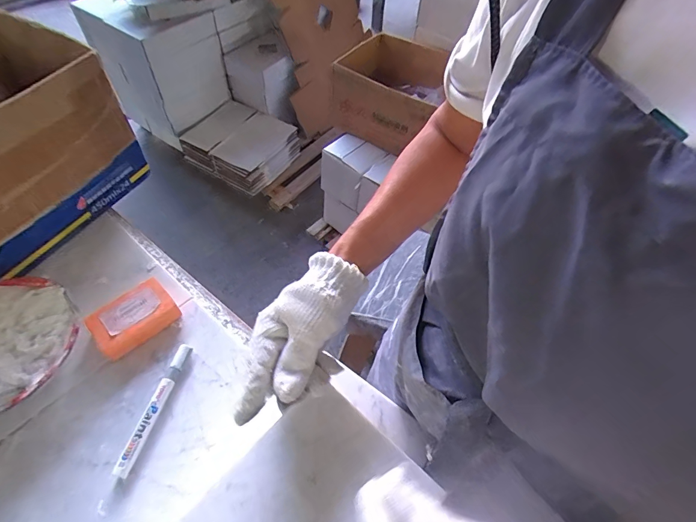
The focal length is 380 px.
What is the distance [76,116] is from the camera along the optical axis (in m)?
0.505

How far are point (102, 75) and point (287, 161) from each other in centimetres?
119.1

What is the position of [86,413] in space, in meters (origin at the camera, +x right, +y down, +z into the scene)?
(-0.294, 0.172, 0.431)

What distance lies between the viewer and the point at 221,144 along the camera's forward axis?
1.629m

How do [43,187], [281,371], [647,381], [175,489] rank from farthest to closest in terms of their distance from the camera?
[43,187] > [175,489] > [281,371] > [647,381]

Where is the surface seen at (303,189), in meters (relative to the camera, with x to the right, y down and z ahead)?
(-0.196, -0.312, 1.673)

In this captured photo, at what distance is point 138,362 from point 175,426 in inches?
4.05

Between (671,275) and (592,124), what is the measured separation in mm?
62

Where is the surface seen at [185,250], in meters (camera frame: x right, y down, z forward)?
(-0.670, -0.043, 1.575)

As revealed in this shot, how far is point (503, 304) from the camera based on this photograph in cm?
19.1

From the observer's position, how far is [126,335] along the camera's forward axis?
0.456 m

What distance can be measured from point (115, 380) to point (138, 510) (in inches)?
5.83

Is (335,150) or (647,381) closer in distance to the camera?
(647,381)

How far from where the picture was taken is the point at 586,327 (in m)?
0.160

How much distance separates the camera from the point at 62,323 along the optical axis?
0.446 metres

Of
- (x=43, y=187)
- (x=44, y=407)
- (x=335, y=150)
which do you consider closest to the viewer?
(x=44, y=407)

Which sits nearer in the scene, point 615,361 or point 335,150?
point 615,361

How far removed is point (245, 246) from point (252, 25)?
1.017 meters

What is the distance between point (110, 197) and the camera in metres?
0.609

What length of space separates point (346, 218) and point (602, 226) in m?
1.354

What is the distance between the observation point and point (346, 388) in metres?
0.422

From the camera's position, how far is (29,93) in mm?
480
